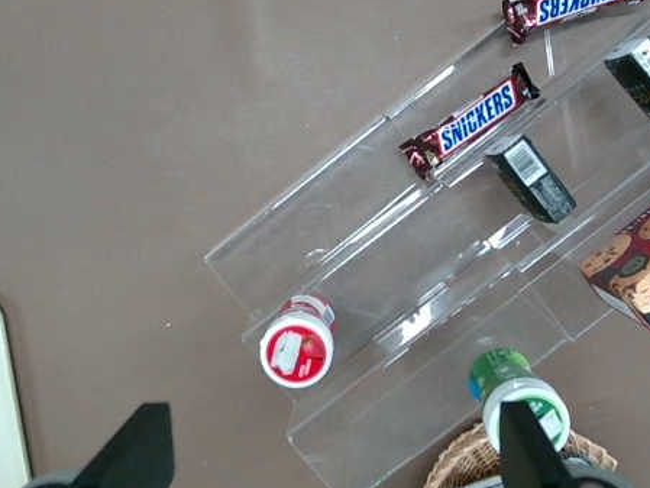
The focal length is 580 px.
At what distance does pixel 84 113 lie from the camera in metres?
0.586

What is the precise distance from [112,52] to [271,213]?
21.9 cm

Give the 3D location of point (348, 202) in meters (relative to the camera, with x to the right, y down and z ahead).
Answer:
(0.024, -0.042, 0.577)

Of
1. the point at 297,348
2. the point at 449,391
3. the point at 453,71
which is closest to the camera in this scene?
the point at 297,348

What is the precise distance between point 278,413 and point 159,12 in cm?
42.2

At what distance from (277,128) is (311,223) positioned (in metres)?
0.102

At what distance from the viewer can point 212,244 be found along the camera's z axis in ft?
1.956

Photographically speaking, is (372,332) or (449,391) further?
(372,332)

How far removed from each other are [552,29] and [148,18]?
393 mm

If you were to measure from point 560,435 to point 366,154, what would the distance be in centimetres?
31.3

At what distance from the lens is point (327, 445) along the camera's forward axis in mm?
512

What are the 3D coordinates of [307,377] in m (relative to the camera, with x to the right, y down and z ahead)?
(-0.013, 0.102, 0.449)

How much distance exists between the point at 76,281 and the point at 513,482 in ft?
1.857

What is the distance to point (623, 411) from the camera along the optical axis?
0.592 m

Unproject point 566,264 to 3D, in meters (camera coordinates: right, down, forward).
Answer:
(0.192, 0.016, 0.444)

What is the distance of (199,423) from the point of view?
627mm

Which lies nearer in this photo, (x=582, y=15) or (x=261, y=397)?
(x=582, y=15)

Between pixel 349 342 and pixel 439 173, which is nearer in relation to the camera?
pixel 439 173

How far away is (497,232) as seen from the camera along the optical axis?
1.888 ft

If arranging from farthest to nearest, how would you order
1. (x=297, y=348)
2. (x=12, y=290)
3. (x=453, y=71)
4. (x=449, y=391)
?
(x=12, y=290) > (x=453, y=71) > (x=449, y=391) > (x=297, y=348)

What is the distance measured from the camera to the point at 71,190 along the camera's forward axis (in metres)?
0.598

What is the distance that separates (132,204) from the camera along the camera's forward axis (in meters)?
0.596

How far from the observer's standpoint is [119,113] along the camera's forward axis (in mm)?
583
